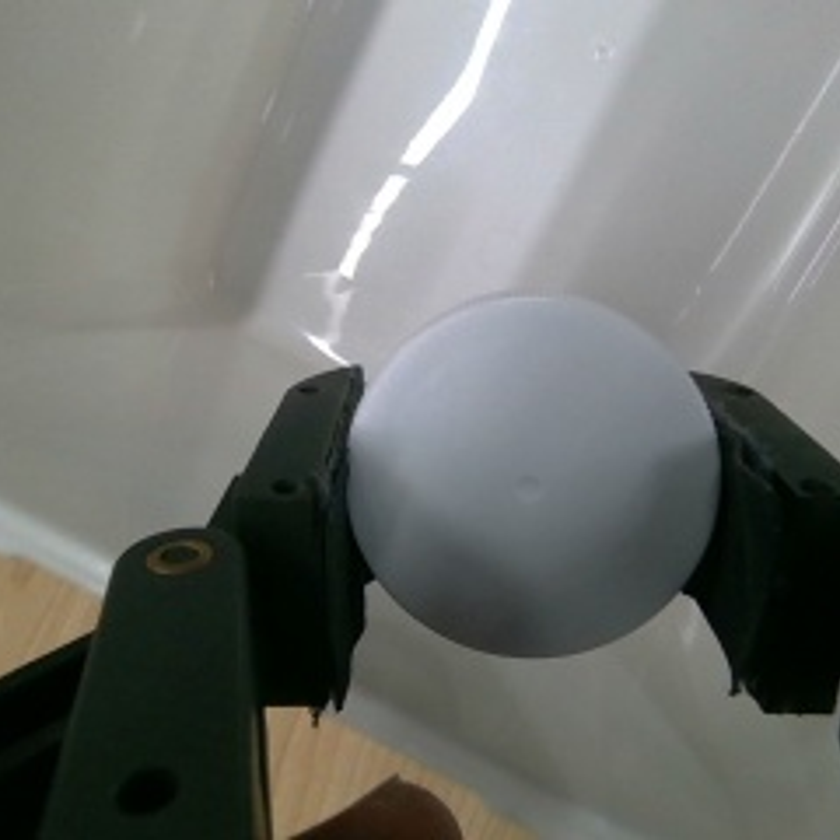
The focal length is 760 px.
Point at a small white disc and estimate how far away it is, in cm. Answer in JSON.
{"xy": [537, 446], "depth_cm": 8.8}
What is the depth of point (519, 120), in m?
0.20
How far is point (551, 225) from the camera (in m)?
0.20
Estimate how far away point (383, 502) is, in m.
0.09
